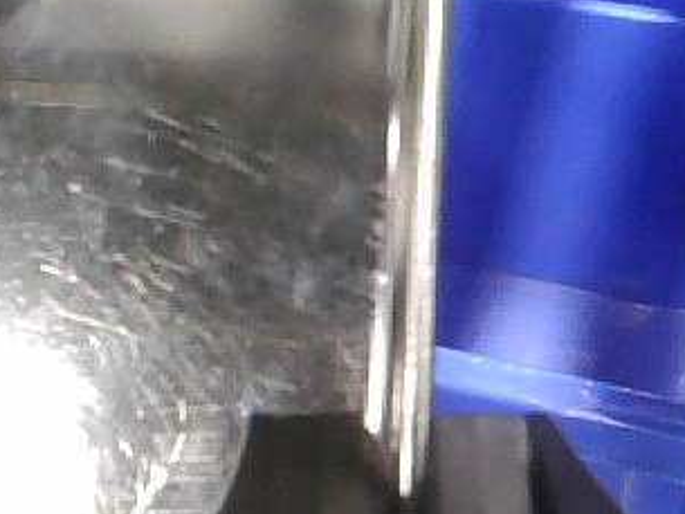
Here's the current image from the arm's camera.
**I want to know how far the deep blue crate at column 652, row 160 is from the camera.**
60.7 centimetres

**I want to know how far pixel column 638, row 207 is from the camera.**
62.4 centimetres

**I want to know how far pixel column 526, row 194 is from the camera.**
65.5 centimetres

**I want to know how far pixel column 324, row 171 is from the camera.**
16.6 centimetres

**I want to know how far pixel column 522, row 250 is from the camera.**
67.4 centimetres

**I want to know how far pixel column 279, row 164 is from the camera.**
16.8 centimetres

